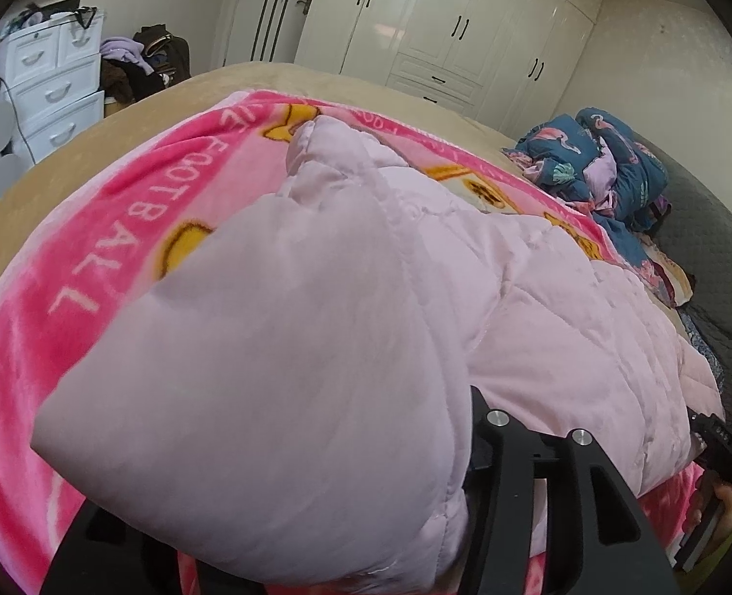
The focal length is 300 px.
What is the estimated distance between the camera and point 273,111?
416mm

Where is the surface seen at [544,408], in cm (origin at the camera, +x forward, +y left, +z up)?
(9.9, -7.2, -4.5)

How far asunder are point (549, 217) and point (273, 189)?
60.7 cm

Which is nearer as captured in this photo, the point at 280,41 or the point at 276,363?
the point at 276,363

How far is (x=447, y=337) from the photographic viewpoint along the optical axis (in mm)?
93

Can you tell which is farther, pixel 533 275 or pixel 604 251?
pixel 604 251

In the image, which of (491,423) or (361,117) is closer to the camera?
(491,423)

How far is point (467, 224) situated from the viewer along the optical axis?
0.181 m

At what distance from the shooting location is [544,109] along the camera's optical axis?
2.090 meters

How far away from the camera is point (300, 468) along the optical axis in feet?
0.183

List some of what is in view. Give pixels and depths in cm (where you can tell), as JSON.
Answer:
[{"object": "pink cartoon blanket", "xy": [93, 272]}, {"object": "pale pink quilted jacket", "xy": [555, 321], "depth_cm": 13.2}, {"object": "beige bed", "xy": [93, 151]}]

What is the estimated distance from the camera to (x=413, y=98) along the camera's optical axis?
1284mm

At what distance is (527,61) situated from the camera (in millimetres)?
1750

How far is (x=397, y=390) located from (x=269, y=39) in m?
3.407

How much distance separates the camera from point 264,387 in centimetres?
6.4

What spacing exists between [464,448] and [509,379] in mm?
51

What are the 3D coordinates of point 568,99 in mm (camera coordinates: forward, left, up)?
(1891, -1955, 1859)

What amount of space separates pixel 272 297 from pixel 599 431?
0.140 meters
